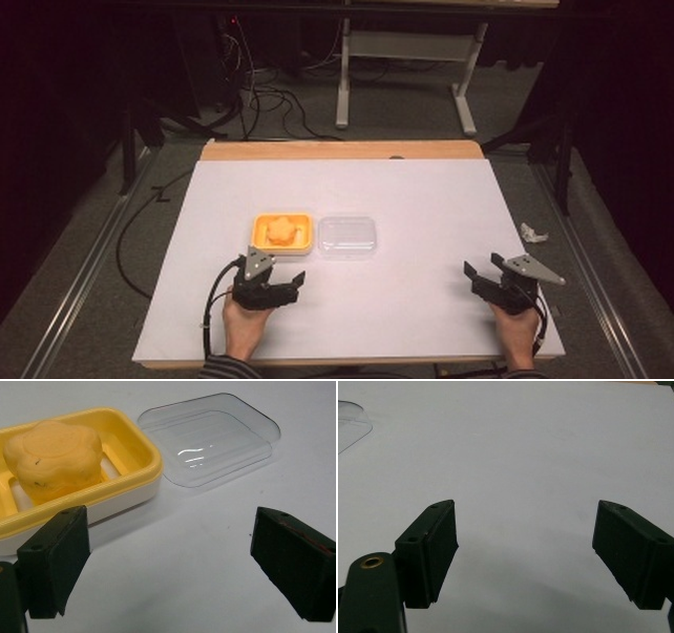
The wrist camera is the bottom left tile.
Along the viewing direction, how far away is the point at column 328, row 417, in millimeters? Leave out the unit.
313
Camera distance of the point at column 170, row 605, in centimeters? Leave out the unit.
13.5
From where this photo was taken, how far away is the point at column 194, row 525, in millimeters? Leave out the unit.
175
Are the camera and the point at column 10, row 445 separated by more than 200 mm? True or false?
false
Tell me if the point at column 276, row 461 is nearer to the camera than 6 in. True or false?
false
